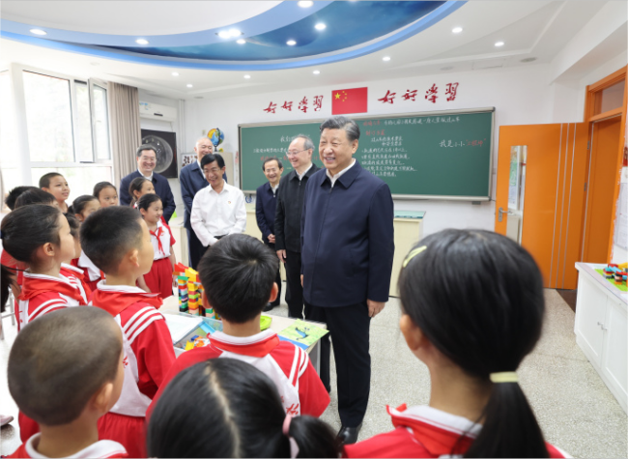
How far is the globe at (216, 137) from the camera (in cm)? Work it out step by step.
Edges: (211, 129), (221, 143)
Real size ≈ 26.7 cm
Size in the image = √((221 - 211)² + (143 - 129)²) = 17 px
Focal length ≈ 370 px
Distance from the camera = focal length · real size / size in the image = 370 · 26.7 / 17 = 581.1 cm
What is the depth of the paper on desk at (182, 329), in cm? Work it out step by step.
Edges: (165, 320), (202, 320)
Real size ≈ 15.0 cm
Size in the image = 202 - 165 = 37 px
Distance from the camera = focal length · real size / size in the image = 370 · 15.0 / 37 = 150.0 cm
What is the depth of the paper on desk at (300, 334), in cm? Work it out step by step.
Edges: (278, 334), (328, 330)
Real size ≈ 20.6 cm
Size in the image = √((328 - 278)² + (334 - 330)²) = 50 px
Distance from the camera = focal length · real size / size in the image = 370 · 20.6 / 50 = 152.4 cm
